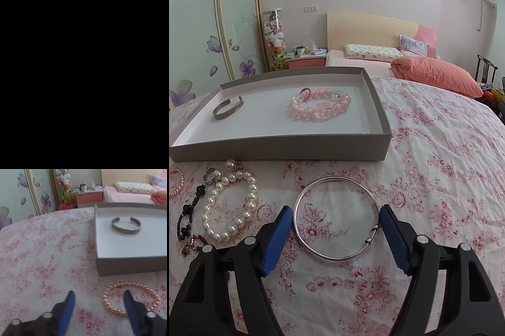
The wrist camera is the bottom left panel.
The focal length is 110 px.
Please tell me the depth of point (x=94, y=325) as seen from the camera. Tell me briefly.
Close to 10.8 centimeters.
Estimate the distance from the camera to the grey tray @ (x=161, y=263). Tell me briefly.
That's 13.0 centimeters.
Is point (x=129, y=277) set back farther from the camera than point (x=157, y=202)?
Nope
Which one is deeper in the image, point (x=43, y=206) or point (x=38, y=289)? Tell me briefly.
Point (x=43, y=206) is further.
What's the camera's distance to point (x=130, y=175)? Tell me briefly.
It's about 161.2 centimeters away.
How far off is point (x=78, y=185) from whoever took this picture? Tell me briefly.
Looks like 191.1 centimeters.
